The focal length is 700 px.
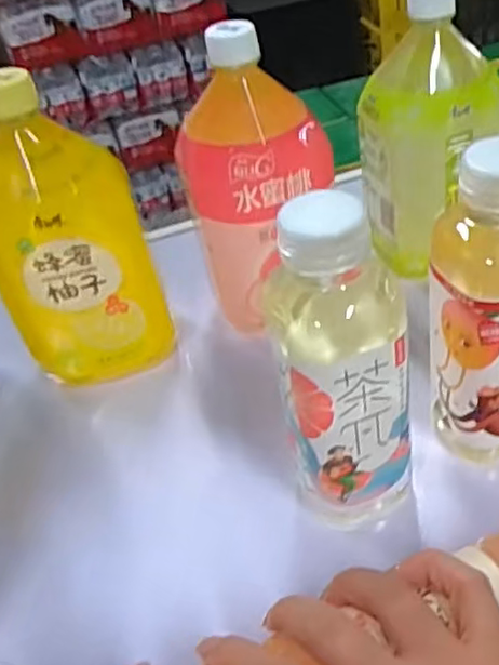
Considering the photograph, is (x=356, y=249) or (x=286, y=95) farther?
(x=286, y=95)

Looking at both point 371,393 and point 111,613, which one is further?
point 111,613

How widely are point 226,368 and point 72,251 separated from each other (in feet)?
0.433

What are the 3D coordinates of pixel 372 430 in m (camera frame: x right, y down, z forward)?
(0.063, 0.050, 0.346)

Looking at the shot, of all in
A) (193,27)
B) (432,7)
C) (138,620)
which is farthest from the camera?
(193,27)

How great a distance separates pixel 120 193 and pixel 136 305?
2.92 inches

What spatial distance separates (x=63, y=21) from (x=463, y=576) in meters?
2.574

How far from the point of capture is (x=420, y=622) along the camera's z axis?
10.19 inches

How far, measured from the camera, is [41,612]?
0.386m

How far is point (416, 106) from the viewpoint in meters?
0.453

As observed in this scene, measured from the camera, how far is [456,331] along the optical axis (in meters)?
0.356

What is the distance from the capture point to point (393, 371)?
12.97 inches

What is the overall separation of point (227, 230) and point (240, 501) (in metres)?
0.177

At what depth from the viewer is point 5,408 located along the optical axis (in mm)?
520

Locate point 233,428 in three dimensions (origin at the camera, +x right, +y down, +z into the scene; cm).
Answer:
(-0.9, 6.5, 47.4)

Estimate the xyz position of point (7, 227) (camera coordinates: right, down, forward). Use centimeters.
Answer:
(-14.2, -6.1, 44.9)

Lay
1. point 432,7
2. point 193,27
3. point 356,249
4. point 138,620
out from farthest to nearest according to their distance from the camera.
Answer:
1. point 193,27
2. point 432,7
3. point 138,620
4. point 356,249

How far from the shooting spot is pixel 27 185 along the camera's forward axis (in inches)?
17.85

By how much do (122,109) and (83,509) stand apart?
248.6 cm

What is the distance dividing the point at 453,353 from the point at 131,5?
2.497 metres

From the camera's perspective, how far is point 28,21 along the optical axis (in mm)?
2430

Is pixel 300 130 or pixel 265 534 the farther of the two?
pixel 300 130

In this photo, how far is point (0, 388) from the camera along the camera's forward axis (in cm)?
53.4
